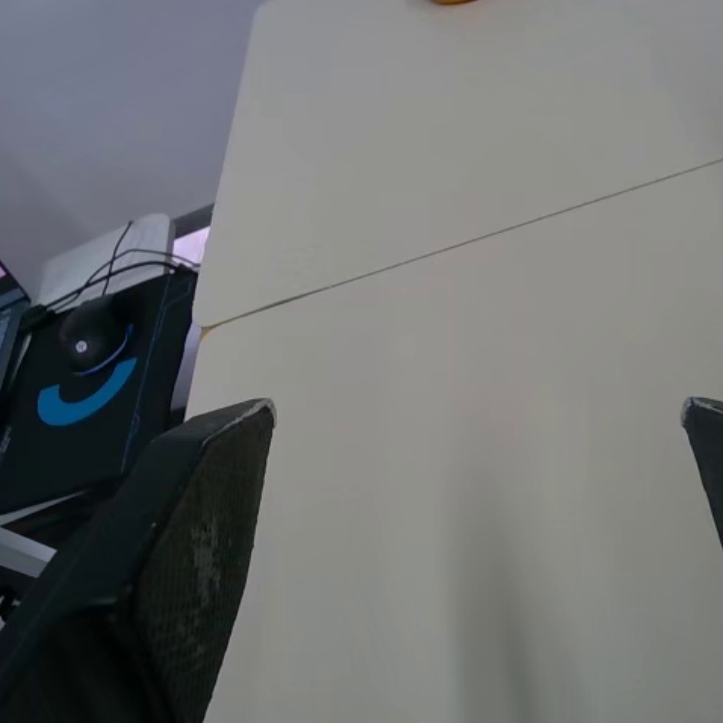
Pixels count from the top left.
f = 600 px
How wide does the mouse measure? 0.062 m
